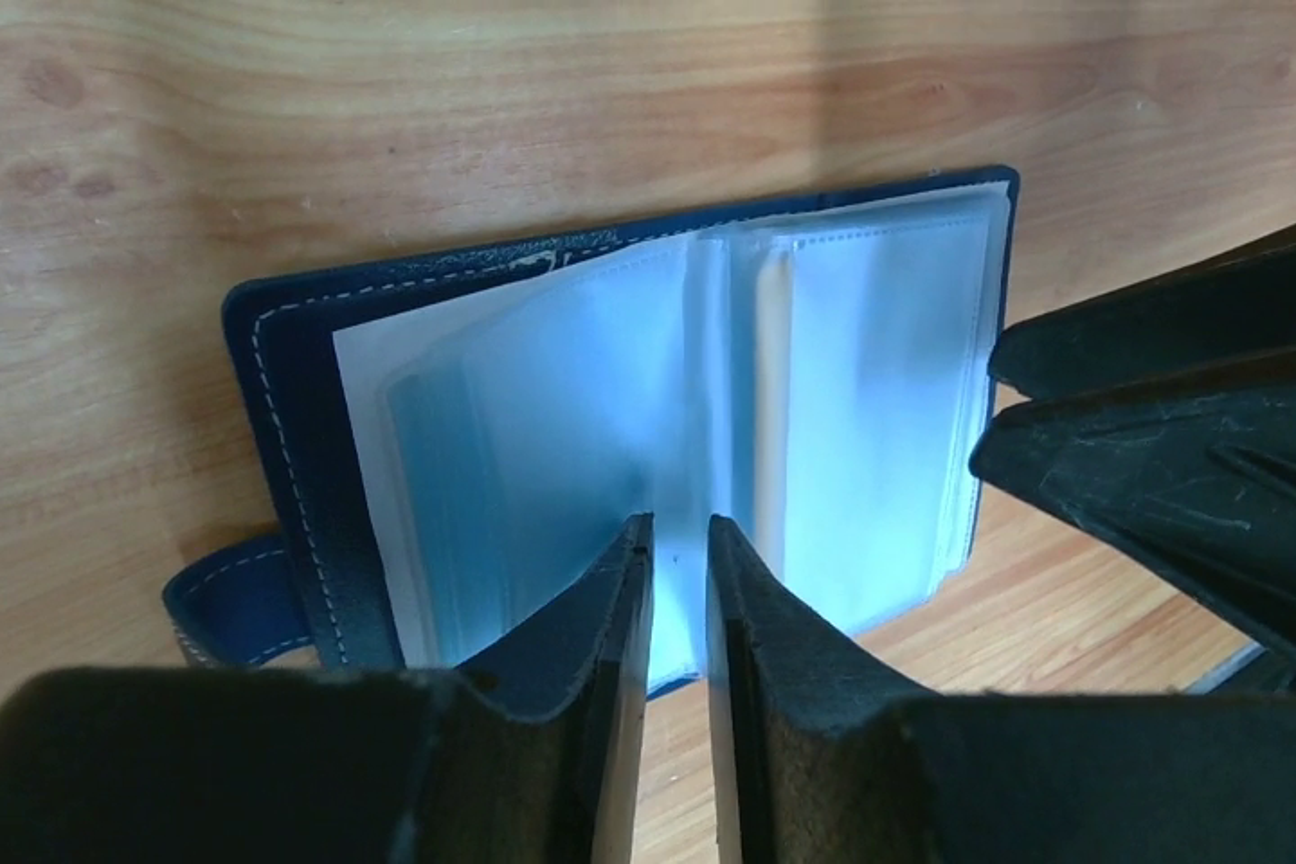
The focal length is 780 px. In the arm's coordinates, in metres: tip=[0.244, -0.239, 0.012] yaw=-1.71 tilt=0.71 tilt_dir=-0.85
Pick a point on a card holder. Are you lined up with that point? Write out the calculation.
Card holder: at (296, 314)
Where the gripper would land if it went straight down: (672, 526)
Offset right in the image ≈ -0.059 m
Offset up in the image ≈ 0.047 m
Image right, in the arm's axes = (cos(yaw), sin(yaw)) = (cos(-1.71), sin(-1.71)) = (-0.139, -0.990)
Image up, in the arm's axes = (-sin(yaw), cos(yaw)) = (0.990, -0.139)
Move = offset right × image right + offset up × image up = -0.059 × (-0.139, -0.990) + 0.047 × (0.990, -0.139) = (0.055, 0.052) m
Target = tip + move = (0.244, -0.239) + (0.055, 0.052) = (0.299, -0.187) m
Length of the move = √(0.055² + 0.052²) = 0.076 m
Lined up (within 0.02 m)? 0.076 ≥ 0.02, so no
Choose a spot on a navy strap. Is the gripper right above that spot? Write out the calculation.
Navy strap: at (233, 598)
Where the gripper would land if it went straight down: (672, 526)
Offset right in the image ≈ -0.073 m
Offset up in the image ≈ 0.005 m (as if seen from straight overhead; perspective puts the point's pixel below the landing spot)
Image right, in the arm's axes = (cos(yaw), sin(yaw)) = (cos(-1.71), sin(-1.71)) = (-0.139, -0.990)
Image up, in the arm's axes = (-sin(yaw), cos(yaw)) = (0.990, -0.139)
Move = offset right × image right + offset up × image up = -0.073 × (-0.139, -0.990) + 0.005 × (0.990, -0.139) = (0.015, 0.072) m
Target = tip + move = (0.244, -0.239) + (0.015, 0.072) = (0.259, -0.167) m
Length of the move = √(0.015² + 0.072²) = 0.074 m
Lined up (within 0.02 m)? 0.074 ≥ 0.02, so no
